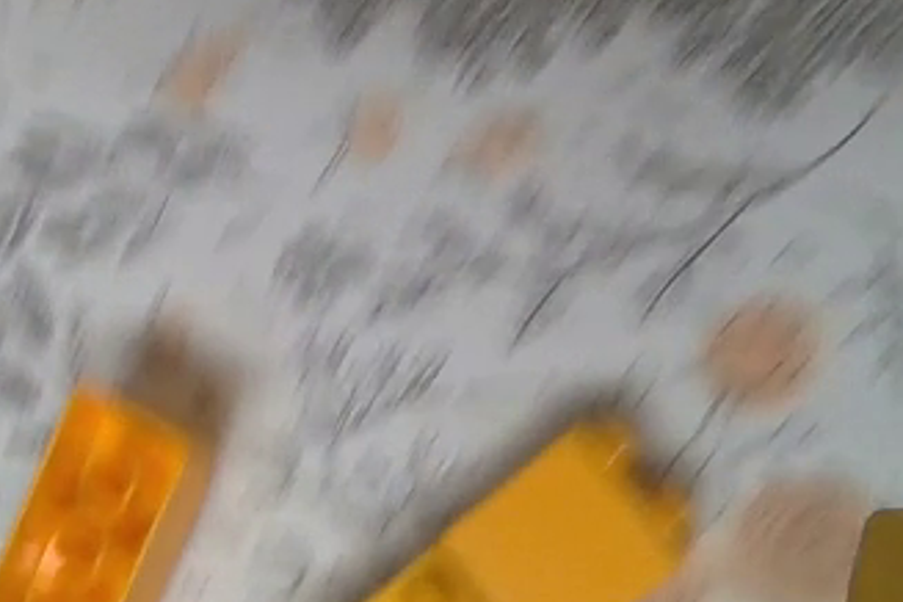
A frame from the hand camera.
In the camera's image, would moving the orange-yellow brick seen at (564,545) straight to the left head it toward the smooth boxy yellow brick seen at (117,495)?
Yes
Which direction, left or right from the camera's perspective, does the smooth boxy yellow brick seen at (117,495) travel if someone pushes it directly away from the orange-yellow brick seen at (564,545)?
Left
